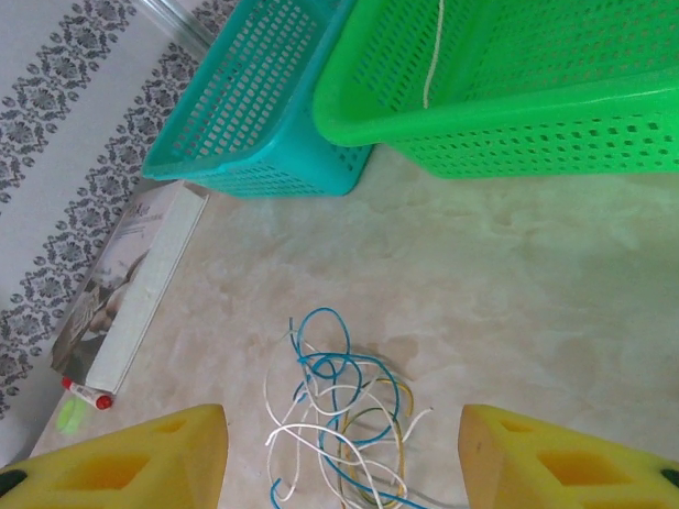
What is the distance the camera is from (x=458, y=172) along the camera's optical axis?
282 mm

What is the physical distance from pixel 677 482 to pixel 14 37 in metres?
0.804

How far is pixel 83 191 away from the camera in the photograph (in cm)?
66.2

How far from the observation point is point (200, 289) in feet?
1.554

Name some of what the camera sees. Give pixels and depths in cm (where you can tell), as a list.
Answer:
- cables (336, 434)
- bare worktop (539, 280): 23.3 cm
- booklet (132, 280): 50.5 cm

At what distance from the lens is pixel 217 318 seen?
1.395 feet

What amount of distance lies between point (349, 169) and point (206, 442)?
30.6cm

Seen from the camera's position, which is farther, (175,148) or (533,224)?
(175,148)

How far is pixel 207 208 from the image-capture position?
1.859ft

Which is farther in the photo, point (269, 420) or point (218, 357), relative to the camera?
point (218, 357)

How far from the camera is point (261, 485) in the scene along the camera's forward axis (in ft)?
0.950

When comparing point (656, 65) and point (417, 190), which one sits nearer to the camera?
point (656, 65)

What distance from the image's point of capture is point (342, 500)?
242 millimetres

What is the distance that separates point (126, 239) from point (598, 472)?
2.056ft

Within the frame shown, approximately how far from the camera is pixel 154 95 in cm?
73.3

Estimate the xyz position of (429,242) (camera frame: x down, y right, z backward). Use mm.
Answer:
(-8, 62, -297)

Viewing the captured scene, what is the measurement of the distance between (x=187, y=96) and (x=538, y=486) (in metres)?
0.515

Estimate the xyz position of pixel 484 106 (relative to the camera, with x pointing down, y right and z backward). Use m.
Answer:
(-0.063, 0.062, -0.183)
